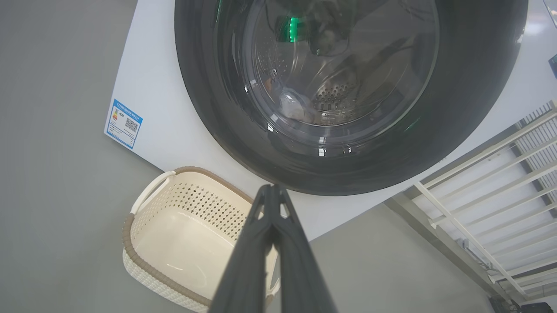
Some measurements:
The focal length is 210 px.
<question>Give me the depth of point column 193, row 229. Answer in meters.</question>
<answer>0.525</answer>
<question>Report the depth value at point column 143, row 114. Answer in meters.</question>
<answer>0.479</answer>
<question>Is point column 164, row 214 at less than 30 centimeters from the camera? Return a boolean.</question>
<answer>false</answer>
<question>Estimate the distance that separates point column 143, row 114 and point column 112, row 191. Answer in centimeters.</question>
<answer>18.5</answer>
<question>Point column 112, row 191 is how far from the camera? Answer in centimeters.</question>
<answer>44.7</answer>
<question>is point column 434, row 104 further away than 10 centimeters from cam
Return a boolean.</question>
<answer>true</answer>
